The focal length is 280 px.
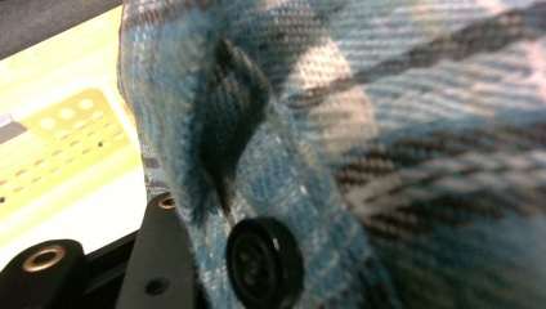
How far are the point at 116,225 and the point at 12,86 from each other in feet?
0.659

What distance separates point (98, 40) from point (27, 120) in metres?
0.142

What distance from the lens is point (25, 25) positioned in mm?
333

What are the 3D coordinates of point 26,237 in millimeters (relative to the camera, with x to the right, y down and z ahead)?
(-209, 70, 235)

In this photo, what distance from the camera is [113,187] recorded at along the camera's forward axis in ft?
0.822

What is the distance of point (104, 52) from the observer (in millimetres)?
309

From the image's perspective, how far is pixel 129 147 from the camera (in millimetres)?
266

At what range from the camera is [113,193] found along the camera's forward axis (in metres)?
0.248

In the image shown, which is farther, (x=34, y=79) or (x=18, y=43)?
(x=18, y=43)

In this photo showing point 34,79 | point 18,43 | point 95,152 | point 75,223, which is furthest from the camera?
point 18,43

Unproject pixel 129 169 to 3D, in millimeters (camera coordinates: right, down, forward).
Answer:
(-133, 13, 258)

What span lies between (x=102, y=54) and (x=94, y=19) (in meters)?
0.059

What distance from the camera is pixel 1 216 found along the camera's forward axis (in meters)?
0.241

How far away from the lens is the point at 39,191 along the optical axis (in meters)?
0.247

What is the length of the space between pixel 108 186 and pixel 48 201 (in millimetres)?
53

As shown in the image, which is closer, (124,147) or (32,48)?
(124,147)

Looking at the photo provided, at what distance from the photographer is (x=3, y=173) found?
235mm

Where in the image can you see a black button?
(264, 263)
